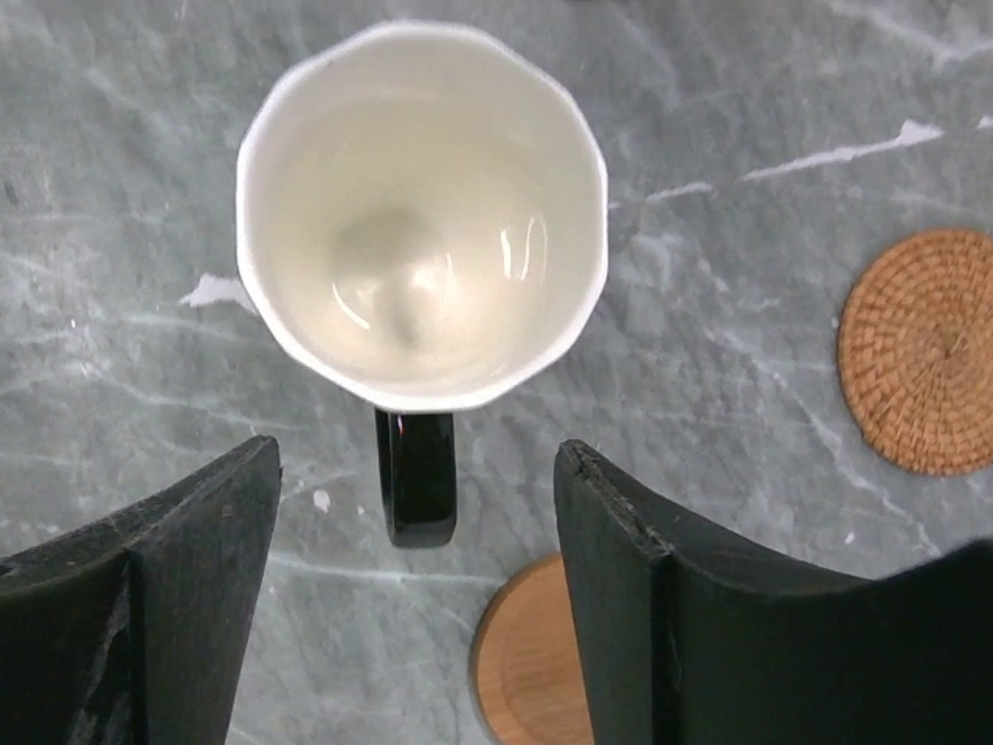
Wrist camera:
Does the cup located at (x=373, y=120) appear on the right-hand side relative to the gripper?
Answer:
No
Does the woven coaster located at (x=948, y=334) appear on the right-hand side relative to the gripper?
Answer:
Yes
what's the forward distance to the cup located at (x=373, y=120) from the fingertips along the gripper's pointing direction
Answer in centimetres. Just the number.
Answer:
6.6
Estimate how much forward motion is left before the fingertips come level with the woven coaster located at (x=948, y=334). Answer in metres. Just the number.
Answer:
0.117
